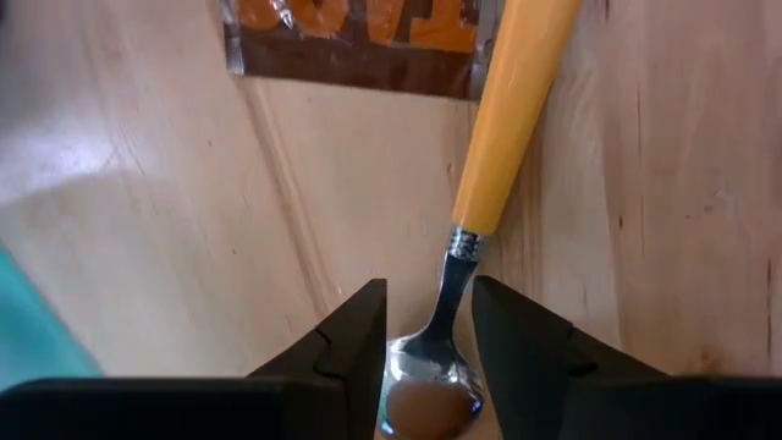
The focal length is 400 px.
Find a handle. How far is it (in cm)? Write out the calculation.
Pixel: (535, 25)
Opposite edges: (480, 104), (536, 119)
Apparent size = √((536 − 480)² + (119 − 104)²) = 58 px
True size ≈ 1.5 cm
Depth = focal length × true size / apparent size = 400 × 1.5 / 58 = 10.3 cm
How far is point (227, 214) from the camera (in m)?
0.138
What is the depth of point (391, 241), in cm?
13.0
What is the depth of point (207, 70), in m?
0.124
